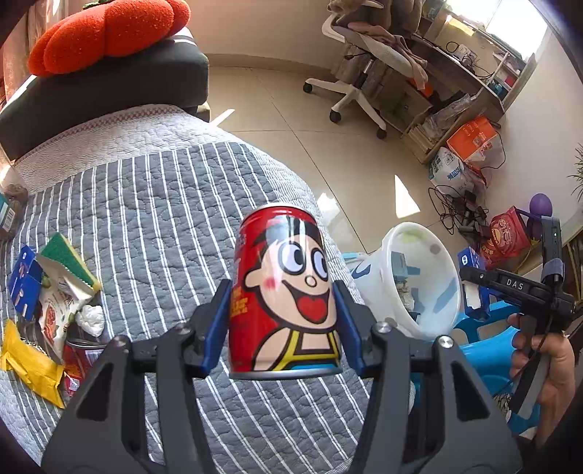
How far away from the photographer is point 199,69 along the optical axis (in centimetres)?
33.4

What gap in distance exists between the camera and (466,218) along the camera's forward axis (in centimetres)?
98.7

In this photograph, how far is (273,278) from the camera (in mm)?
95

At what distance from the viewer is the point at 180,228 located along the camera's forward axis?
0.248 m

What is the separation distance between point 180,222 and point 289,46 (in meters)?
1.540

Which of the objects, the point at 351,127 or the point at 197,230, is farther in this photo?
the point at 351,127

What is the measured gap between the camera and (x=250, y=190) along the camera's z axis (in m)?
0.302

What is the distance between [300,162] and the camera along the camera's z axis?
0.797m

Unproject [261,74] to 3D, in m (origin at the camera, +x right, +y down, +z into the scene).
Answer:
(-0.127, -0.971, 1.157)

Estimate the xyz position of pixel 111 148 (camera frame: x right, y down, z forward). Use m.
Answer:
(-0.266, -0.126, 0.260)

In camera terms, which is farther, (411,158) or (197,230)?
(411,158)

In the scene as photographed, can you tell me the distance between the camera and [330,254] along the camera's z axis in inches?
11.33

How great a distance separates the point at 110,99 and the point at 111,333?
0.393 m

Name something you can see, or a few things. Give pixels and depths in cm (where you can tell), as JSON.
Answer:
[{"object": "office chair", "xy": [356, 83], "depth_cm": 106.4}, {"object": "sponge", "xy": [69, 260]}, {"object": "striped quilt", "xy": [163, 204], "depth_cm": 25.5}, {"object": "red drink can", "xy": [286, 292], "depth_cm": 9.1}, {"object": "orange plush", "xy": [105, 32]}]

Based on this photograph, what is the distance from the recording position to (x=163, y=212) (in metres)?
0.251

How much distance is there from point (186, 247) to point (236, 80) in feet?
3.807

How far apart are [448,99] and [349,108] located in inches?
26.03

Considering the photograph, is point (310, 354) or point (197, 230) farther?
point (197, 230)
